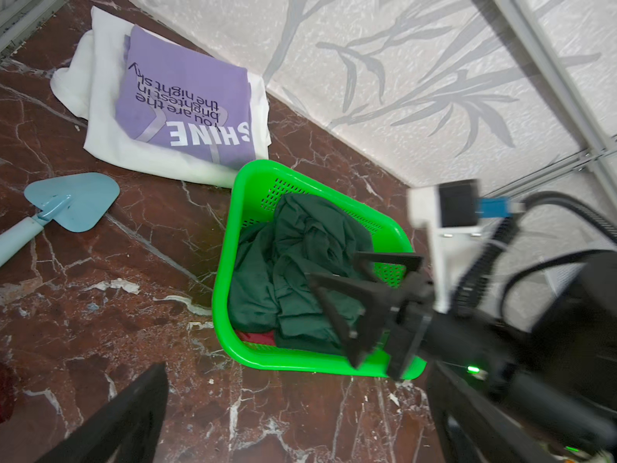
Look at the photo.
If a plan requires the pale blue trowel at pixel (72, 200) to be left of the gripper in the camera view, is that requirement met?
Yes.
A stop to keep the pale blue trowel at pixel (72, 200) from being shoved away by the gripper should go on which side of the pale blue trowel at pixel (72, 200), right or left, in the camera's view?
Left.
